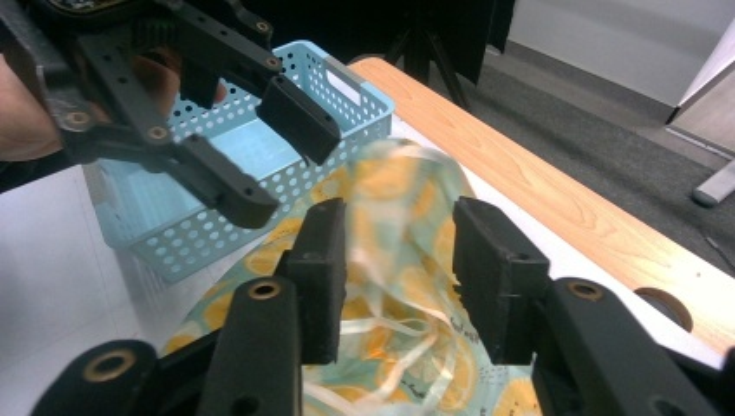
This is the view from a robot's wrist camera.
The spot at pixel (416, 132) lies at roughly 49.5 centimetres from the camera.
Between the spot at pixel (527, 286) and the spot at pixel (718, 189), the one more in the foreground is the spot at pixel (527, 286).
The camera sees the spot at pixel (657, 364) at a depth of 5.1 centimetres.
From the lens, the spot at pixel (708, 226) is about 108.5 centimetres away.
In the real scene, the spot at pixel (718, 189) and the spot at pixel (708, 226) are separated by 12.8 centimetres, point to point.
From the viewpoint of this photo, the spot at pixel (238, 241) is 38.2 centimetres away.
